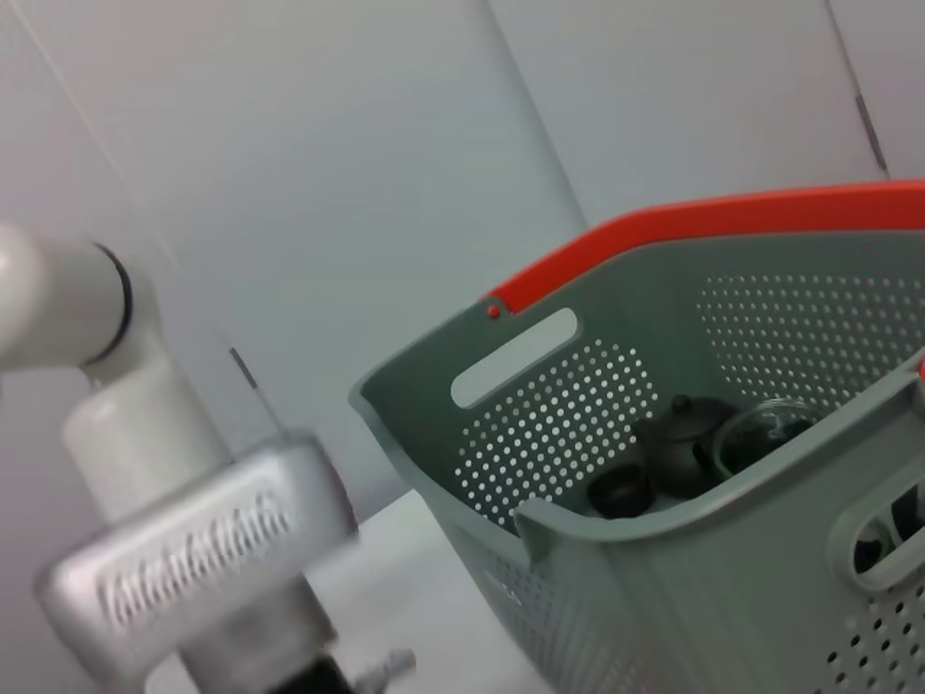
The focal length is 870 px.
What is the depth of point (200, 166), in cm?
76.2
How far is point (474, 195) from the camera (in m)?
0.850
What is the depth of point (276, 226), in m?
0.794
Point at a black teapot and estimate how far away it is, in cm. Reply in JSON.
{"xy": [675, 440], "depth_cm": 58.2}
